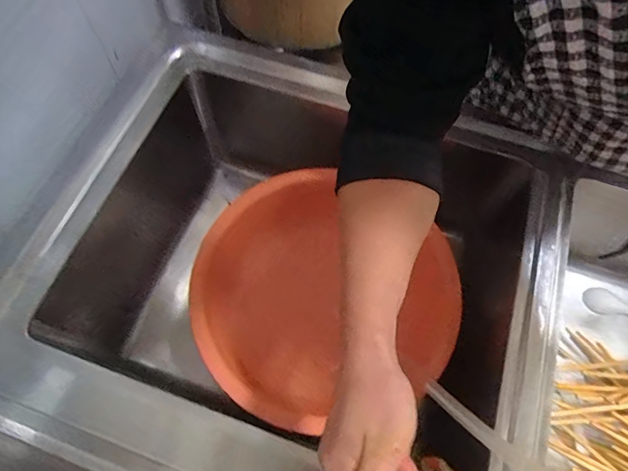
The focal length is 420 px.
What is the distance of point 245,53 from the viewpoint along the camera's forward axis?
744 mm

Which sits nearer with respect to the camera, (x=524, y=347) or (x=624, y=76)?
(x=624, y=76)

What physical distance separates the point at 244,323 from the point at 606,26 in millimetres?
526

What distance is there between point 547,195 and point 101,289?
2.003 ft

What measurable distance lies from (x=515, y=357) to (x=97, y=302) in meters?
0.552

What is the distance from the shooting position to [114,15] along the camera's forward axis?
0.566 meters

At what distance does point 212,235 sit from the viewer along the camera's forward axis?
597 mm

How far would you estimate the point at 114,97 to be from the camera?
60.0 centimetres

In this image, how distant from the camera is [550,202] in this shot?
0.508 m

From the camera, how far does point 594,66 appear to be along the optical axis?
0.271 meters

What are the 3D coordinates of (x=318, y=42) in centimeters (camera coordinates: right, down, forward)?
(0.8, -35.3, 76.3)

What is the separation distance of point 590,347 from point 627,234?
7.00 inches

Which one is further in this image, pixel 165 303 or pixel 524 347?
pixel 165 303

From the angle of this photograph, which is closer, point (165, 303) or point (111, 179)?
point (111, 179)

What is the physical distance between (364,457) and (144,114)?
0.500 metres

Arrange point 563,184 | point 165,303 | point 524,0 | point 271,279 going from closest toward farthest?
point 524,0
point 563,184
point 271,279
point 165,303

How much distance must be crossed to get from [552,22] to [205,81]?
0.520 m

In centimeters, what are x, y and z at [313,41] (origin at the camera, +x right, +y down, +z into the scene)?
(-0.2, -35.3, 76.0)

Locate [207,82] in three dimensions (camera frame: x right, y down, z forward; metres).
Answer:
(-0.168, -0.241, 0.659)

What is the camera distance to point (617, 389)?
58.3cm

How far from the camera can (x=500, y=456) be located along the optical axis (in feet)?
1.303

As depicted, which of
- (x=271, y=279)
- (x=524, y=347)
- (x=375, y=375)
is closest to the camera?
(x=375, y=375)

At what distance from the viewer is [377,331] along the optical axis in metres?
0.314
